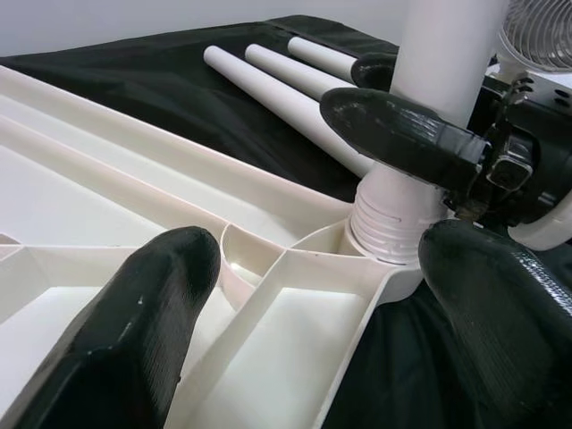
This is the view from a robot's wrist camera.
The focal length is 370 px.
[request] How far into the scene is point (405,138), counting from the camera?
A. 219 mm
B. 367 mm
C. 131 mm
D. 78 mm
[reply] C
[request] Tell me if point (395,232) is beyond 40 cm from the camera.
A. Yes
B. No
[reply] B
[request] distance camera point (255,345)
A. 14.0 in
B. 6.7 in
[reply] B
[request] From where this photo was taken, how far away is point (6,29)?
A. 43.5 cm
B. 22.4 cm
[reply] A
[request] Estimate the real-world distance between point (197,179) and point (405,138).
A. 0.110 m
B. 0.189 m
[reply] B
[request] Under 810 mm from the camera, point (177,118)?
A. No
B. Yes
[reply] B
